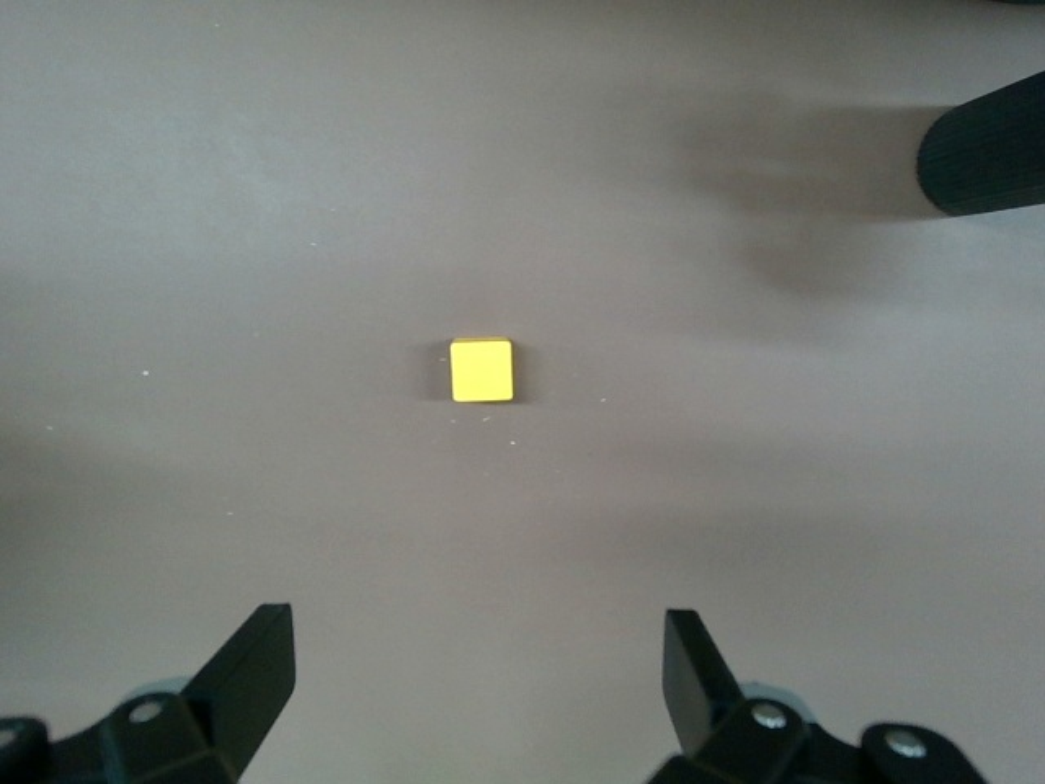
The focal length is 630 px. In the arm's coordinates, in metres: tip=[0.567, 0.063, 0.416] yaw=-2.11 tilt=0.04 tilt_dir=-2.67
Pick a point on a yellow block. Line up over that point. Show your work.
Yellow block: at (480, 360)
Where the gripper would land: (493, 404)
Offset right in the picture ≈ -0.010 m
Offset up in the picture ≈ 0.038 m
Picture right, in the arm's axes = (cos(yaw), sin(yaw)) = (cos(-2.11), sin(-2.11)) = (-0.513, -0.858)
Picture up, in the arm's axes = (-sin(yaw), cos(yaw)) = (0.858, -0.513)
Move = offset right × picture right + offset up × picture up = -0.010 × (-0.513, -0.858) + 0.038 × (0.858, -0.513) = (0.038, -0.011) m
New position = tip + move = (0.567, 0.063) + (0.038, -0.011) = (0.605, 0.052) m
Distance to move = √(0.038² + (-0.011)²) = 0.040 m
Already lined up (within 0.02 m)? 0.040 ≥ 0.02, so no
